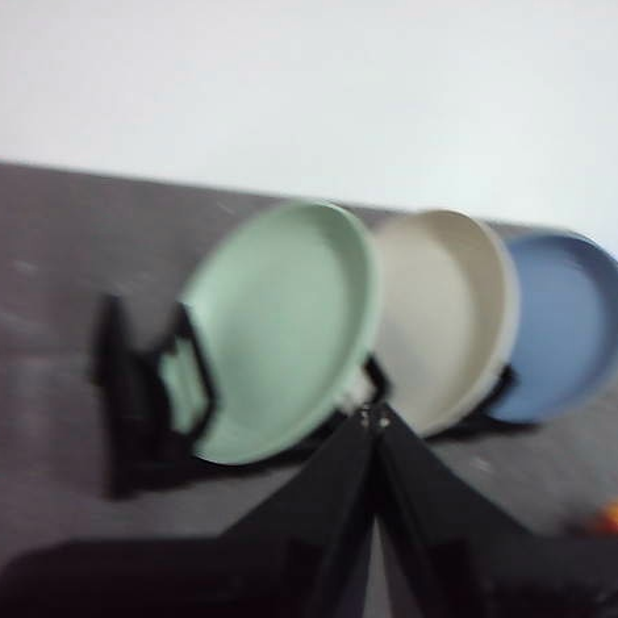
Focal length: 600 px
Lateral offset, tool tip to the green plate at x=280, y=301? Roughly is fine.
left 3 inches
How far in front of the tool tip does the green plate sit along the gripper's pointing direction, ignoring sideways offset? Roughly is fine.
13 inches
